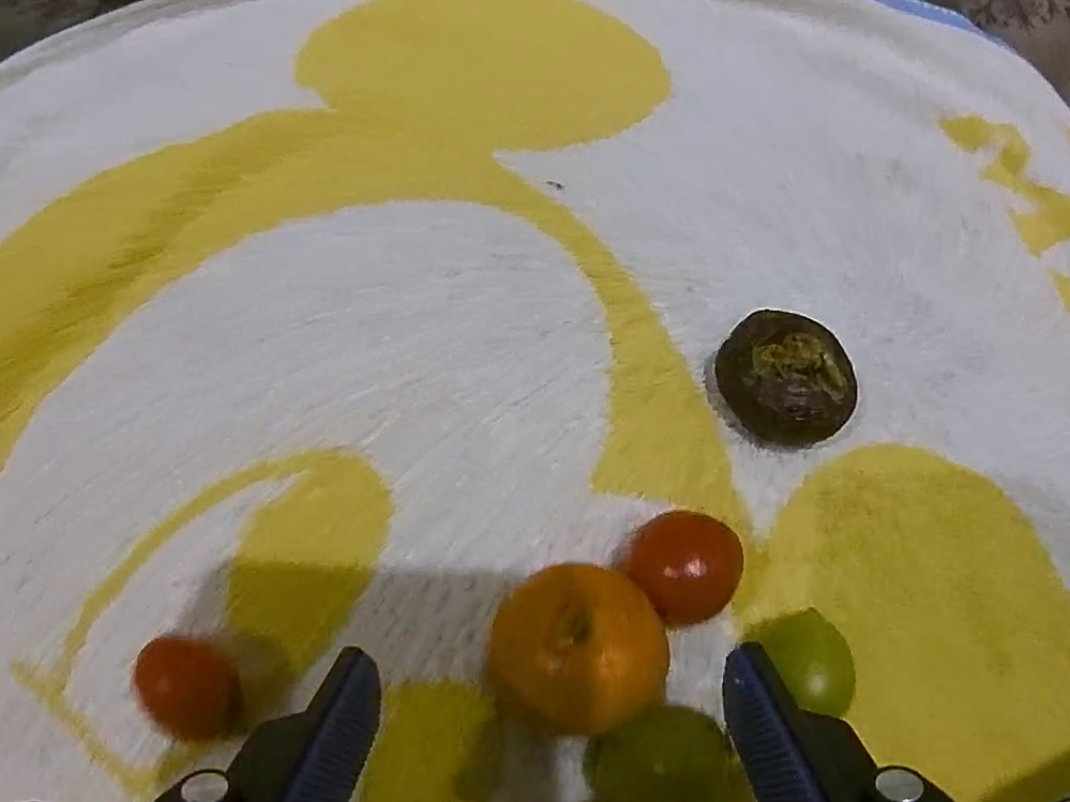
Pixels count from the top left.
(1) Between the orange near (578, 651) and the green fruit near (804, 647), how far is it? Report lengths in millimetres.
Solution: About 56 millimetres.
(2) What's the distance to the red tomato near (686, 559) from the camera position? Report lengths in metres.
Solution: About 0.146 metres.
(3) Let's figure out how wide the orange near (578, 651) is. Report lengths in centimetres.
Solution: About 3.7 centimetres.
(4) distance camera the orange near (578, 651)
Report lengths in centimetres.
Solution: About 12.6 centimetres.
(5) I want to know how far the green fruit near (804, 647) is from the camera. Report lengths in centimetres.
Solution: About 14.2 centimetres.
